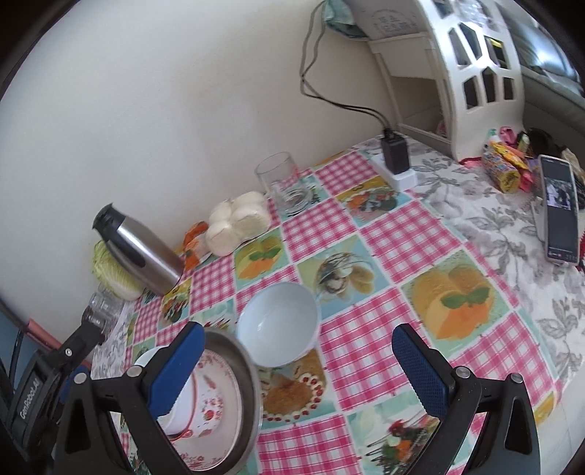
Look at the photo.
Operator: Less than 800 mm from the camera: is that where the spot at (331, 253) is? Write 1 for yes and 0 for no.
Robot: 1
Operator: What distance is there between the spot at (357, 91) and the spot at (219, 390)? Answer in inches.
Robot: 28.6 in
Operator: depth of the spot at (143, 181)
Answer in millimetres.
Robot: 503 mm
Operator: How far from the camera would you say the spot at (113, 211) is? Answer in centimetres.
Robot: 39.2 cm
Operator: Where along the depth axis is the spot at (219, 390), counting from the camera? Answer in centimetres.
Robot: 23.6 cm
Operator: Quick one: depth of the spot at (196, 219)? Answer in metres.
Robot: 0.630 m
